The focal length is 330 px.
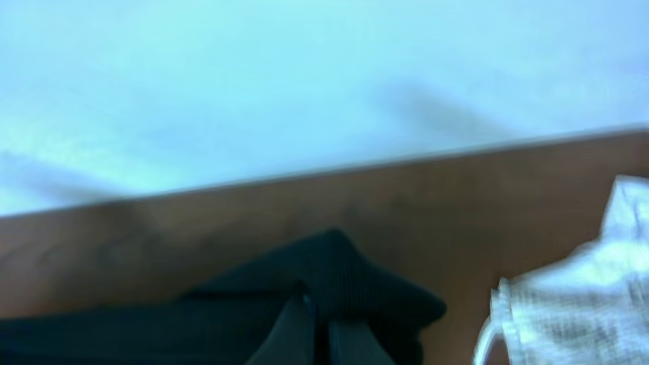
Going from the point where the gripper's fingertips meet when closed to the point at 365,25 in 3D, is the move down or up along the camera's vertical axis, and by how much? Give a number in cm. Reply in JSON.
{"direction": "up", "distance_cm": 20.3}

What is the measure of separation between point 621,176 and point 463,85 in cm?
25.9

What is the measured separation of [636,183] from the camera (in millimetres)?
439

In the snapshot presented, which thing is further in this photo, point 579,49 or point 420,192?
point 420,192

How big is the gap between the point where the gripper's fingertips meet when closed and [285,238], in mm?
411

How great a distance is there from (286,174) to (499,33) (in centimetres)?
36.0

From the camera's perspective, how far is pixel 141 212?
0.586 meters

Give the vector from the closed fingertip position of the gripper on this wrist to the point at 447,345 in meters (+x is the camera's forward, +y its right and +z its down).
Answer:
(0.280, 0.145, 0.154)

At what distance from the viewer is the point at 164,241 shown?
53.8 cm

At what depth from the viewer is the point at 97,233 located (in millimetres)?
578

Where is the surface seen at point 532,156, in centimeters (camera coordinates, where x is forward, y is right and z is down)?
(49.5, 32.1, -3.7)

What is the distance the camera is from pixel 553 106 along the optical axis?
1.485 feet

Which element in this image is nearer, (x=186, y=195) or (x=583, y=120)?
(x=583, y=120)

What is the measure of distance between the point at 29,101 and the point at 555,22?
644 mm

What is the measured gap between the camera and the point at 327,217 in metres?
0.506

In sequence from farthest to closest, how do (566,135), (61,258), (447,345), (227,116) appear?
(61,258) → (566,135) → (227,116) → (447,345)

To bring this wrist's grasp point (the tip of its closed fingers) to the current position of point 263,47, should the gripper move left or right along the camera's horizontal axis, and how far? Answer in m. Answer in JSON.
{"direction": "left", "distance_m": 0.066}

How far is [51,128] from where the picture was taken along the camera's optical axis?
18.17 inches

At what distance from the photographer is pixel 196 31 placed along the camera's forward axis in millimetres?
355

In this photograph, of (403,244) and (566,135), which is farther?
(566,135)

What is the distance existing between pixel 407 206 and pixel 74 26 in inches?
18.19

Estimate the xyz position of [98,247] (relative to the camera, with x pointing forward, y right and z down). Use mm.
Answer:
(559, -381, 115)

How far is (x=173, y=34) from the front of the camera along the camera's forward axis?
1.173ft

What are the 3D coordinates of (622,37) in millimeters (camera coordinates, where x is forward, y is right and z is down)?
(372, 343, -164)

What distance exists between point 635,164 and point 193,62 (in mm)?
603

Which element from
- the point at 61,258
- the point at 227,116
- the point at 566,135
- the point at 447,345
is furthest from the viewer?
the point at 61,258

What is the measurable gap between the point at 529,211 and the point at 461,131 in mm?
144
